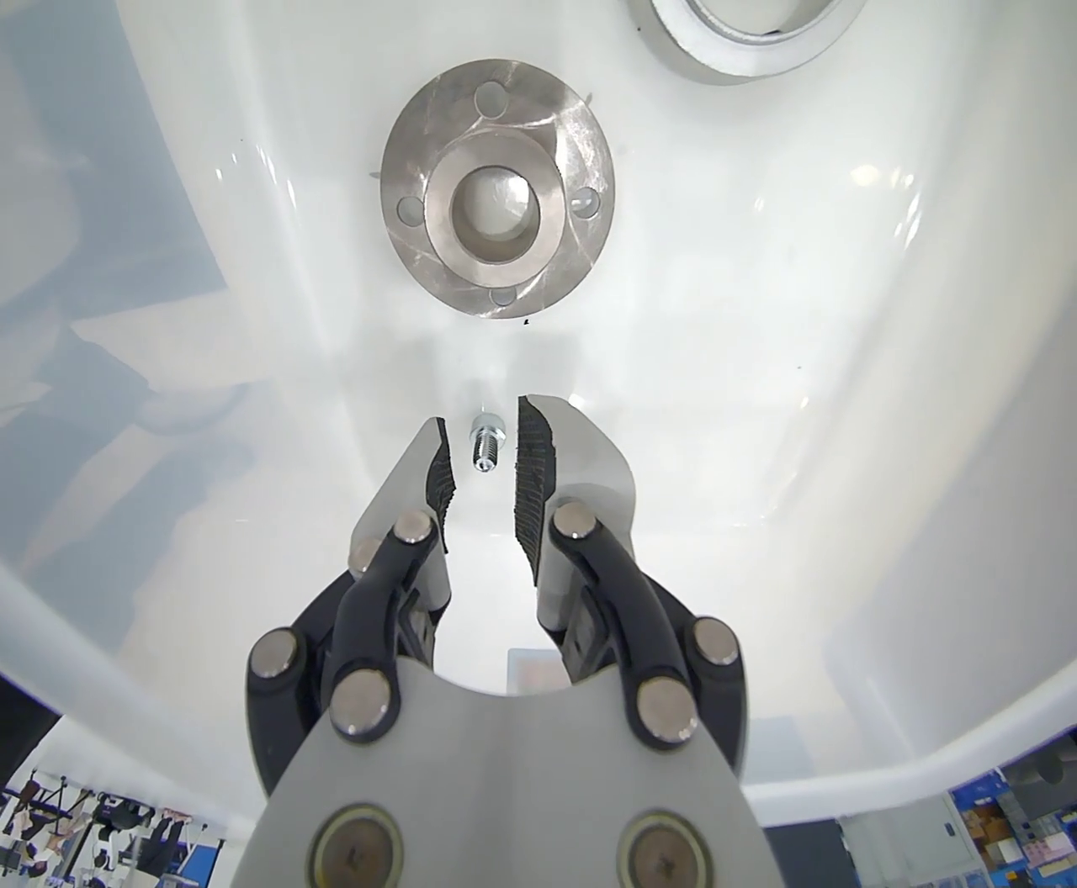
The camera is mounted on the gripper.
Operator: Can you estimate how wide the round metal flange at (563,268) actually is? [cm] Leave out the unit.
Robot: 5.5
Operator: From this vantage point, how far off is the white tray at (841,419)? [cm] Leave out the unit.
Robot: 14.3
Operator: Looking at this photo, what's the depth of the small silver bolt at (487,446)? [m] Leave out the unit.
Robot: 0.135
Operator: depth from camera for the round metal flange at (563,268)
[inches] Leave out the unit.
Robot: 4.0
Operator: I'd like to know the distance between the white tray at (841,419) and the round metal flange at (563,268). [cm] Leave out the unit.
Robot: 12.4
